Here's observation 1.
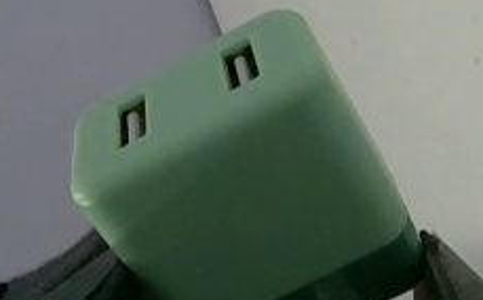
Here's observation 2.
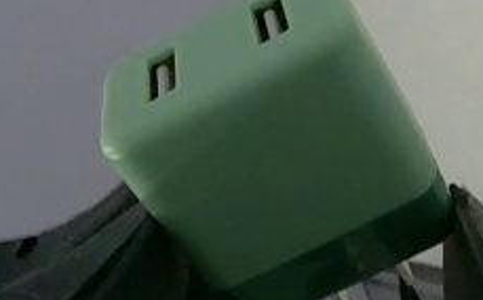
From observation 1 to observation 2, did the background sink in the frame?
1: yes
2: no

2

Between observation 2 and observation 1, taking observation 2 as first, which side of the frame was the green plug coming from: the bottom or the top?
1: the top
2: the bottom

1

